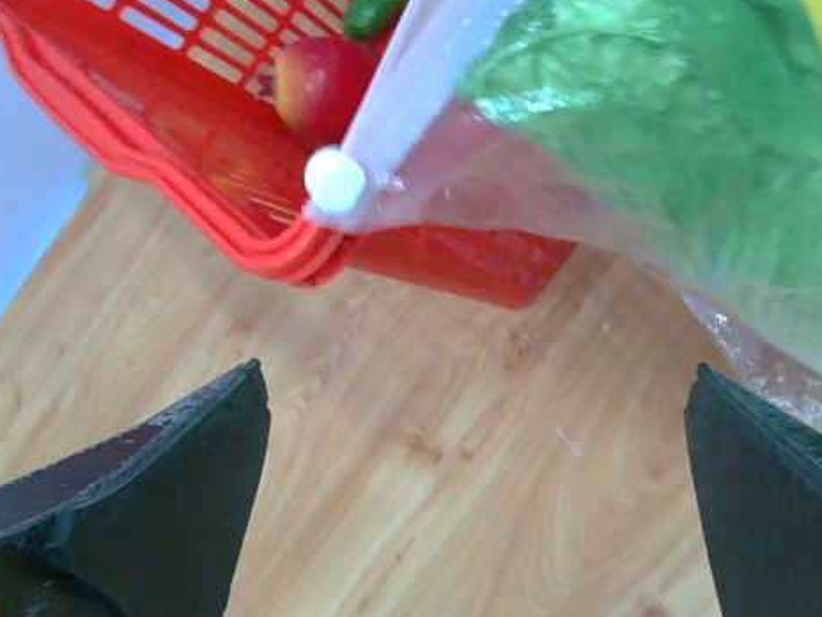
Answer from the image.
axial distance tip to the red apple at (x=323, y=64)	0.36 metres
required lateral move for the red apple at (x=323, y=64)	left
